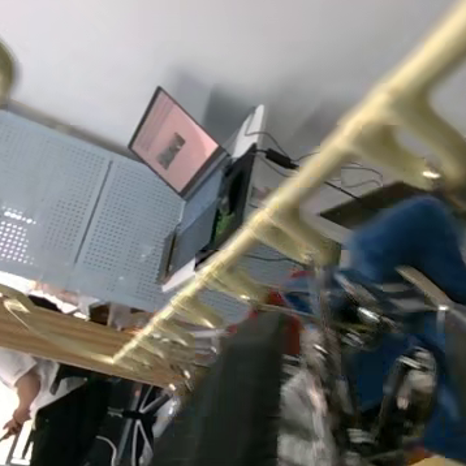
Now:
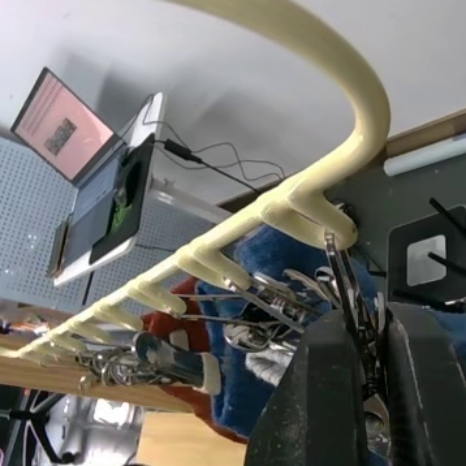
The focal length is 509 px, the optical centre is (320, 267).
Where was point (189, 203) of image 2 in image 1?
hidden
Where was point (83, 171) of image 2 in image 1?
[190, 183]
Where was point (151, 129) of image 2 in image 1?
[253, 139]
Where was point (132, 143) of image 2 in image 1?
[235, 154]
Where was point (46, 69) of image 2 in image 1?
[159, 88]
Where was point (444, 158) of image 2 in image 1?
out of view
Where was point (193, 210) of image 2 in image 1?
hidden
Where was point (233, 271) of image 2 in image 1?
moved
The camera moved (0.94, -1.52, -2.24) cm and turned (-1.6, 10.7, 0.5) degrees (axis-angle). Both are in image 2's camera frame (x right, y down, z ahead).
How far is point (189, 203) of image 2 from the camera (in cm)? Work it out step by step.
Match in image 1: hidden, so can't triangulate
Depth ≈ 118.8 cm
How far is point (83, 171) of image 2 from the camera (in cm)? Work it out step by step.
Match in image 1: (190, 183)
Lens distortion: small
Corrected for the turn = (190, 183) rotated by (1.6, -10.7, -0.5) degrees = (80, 164)
Parallax in y = 164 - 171 = -7 px, too small to triangulate
Depth ≈ 133.2 cm
